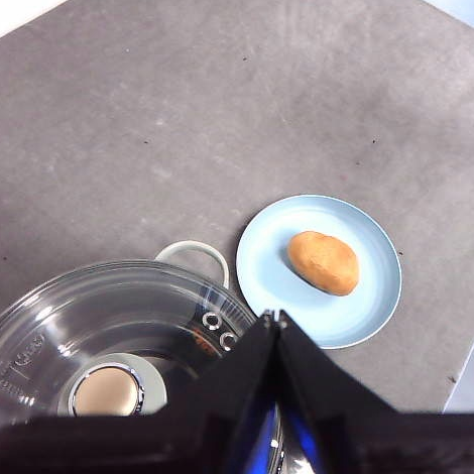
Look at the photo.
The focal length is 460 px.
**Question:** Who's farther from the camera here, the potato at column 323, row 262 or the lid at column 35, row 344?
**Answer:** The potato.

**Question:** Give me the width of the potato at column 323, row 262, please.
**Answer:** Around 6.2 centimeters.

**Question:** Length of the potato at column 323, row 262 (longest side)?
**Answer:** Around 9.0 centimeters.

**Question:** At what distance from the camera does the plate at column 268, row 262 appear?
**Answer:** Around 56.1 centimeters.

